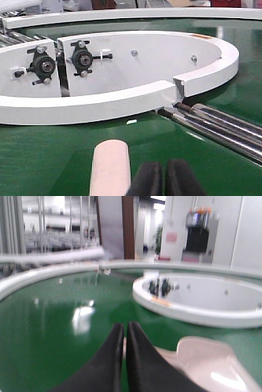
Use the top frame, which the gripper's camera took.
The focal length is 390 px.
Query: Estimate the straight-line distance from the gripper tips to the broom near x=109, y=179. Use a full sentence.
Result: The separation between the fingertips and the broom near x=109, y=179 measures 252 millimeters.
